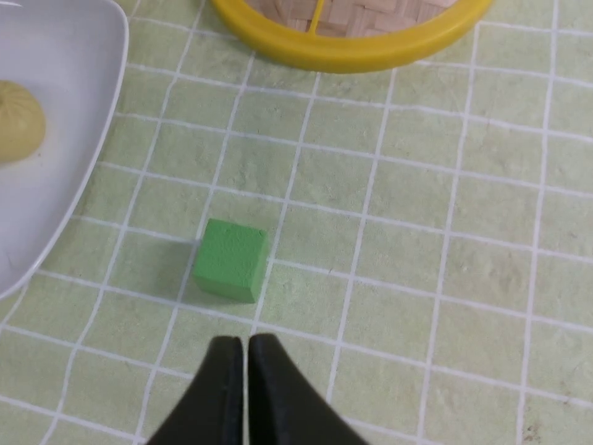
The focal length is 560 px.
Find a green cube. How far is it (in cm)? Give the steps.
Location: (228, 274)
Edge pixels: (222, 296), (240, 225)
Size in pixels = sqrt((240 - 222)^2 + (296 - 225)^2) = 73 px
Actual size: about 4.3 cm
Depth = focal length * actual size / size in pixels = 560 * 4.3 / 73 = 33.0 cm
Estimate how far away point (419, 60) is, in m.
0.383
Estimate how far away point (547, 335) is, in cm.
30.5
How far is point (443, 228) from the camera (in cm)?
33.5
